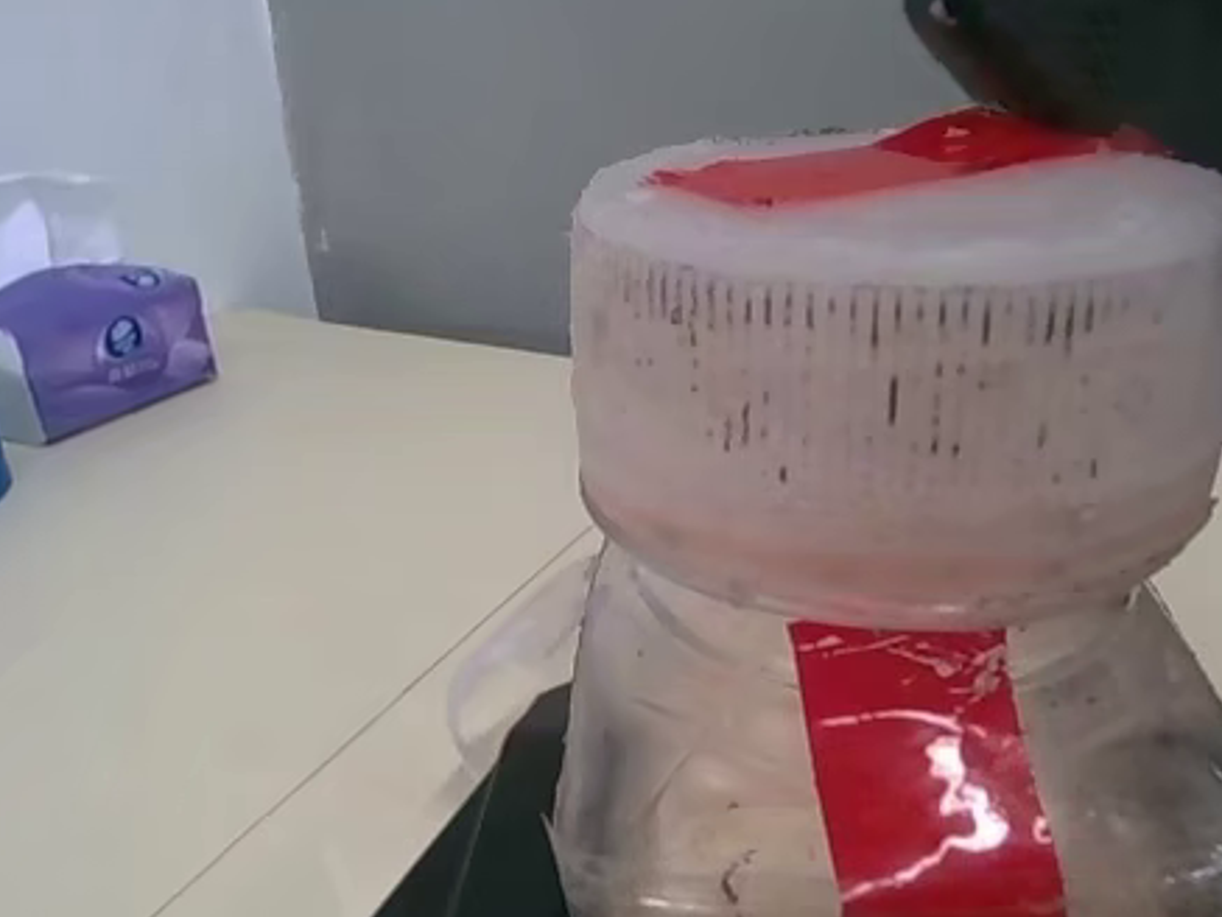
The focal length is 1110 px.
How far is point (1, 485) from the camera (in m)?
0.505
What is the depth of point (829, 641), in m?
0.060
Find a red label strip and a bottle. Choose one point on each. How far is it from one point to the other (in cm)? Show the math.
Red label strip: pixel (949, 879), depth ≈ 5.6 cm
Bottle: pixel (913, 831), depth ≈ 5.7 cm
Difference in the image plane ≈ 0.3 cm
Depth difference = 5.7 - 5.6 = 0.1 cm
Total distance = √(difference in the image plane² + depth difference²) = √(0.3² + 0.1²) = 0.3 cm
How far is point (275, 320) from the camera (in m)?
0.770
